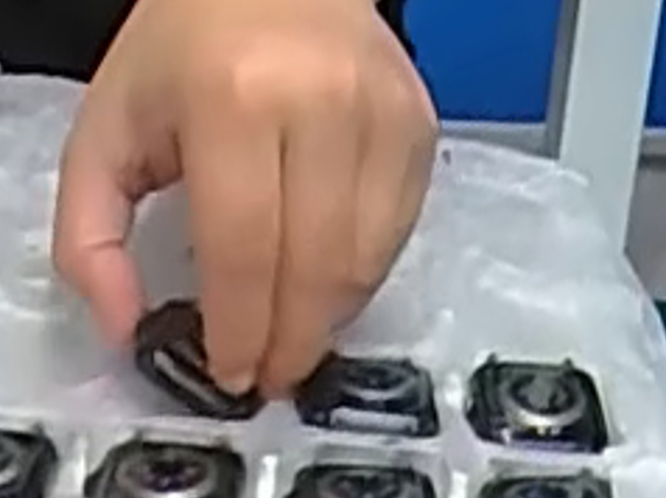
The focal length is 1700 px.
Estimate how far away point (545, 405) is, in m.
0.479
